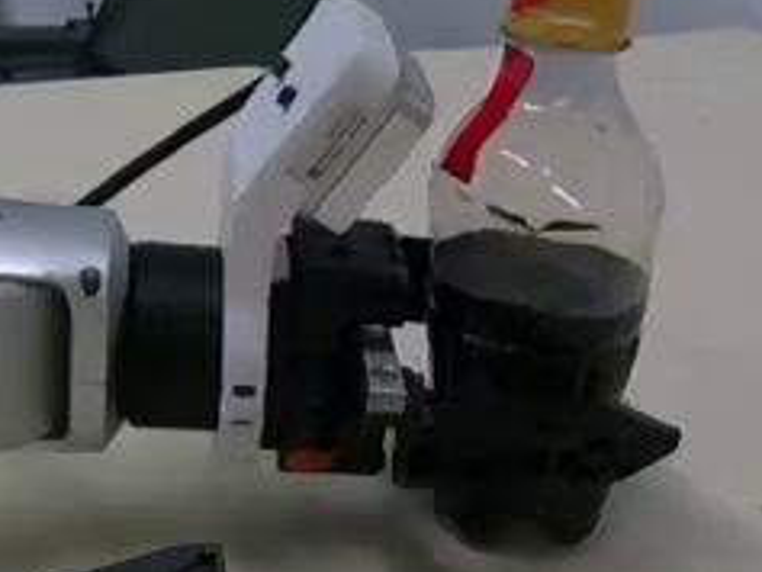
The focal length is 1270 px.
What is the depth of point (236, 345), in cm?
29.3
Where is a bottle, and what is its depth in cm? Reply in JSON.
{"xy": [548, 191], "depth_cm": 31.2}
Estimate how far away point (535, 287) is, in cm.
31.3
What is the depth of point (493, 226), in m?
0.312
